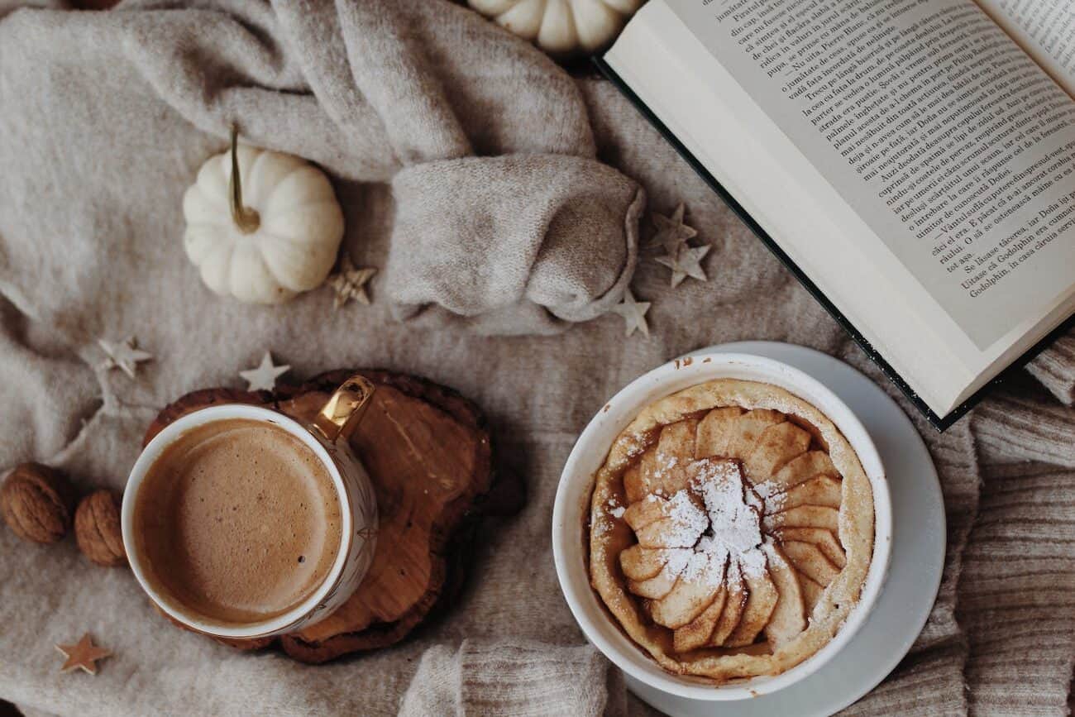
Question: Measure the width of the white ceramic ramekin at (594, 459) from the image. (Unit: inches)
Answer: 5.0 in

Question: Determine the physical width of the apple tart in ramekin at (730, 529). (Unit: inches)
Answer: 4.4 in

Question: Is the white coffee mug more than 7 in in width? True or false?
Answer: false

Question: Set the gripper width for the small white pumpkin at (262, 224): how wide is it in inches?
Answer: 2.6 in

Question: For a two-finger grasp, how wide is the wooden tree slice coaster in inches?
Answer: 6.0 in

